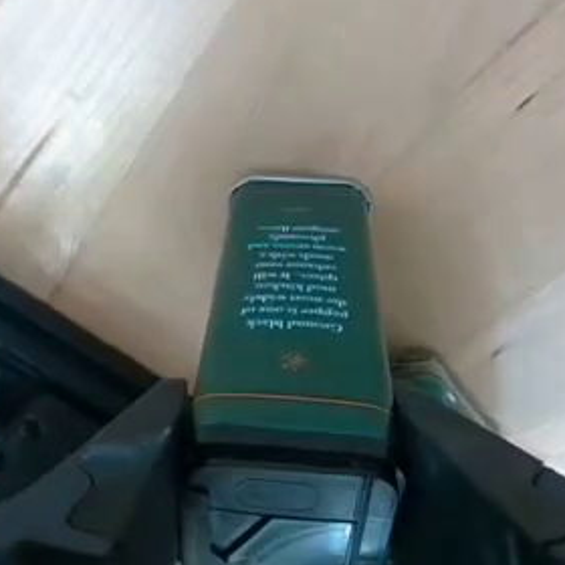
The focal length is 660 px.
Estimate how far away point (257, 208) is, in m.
0.132
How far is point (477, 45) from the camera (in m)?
0.126
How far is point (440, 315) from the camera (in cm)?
16.7
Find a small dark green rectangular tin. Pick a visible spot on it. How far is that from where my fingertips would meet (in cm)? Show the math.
Where the fingertips would meet: pixel (266, 410), depth ≈ 11.0 cm
Small dark green rectangular tin: pixel (291, 386), depth ≈ 9.1 cm
Forward = object depth − fingertip depth = 9.1 − 11.0 = -1.9 cm
Right of the fingertips ≈ 0.2 cm
Down from the fingertips ≈ -0.7 cm
Total distance = √(forward² + right² + down²) = √((-1.9)² + 0.2² + (-0.7)²) = 2.0 cm
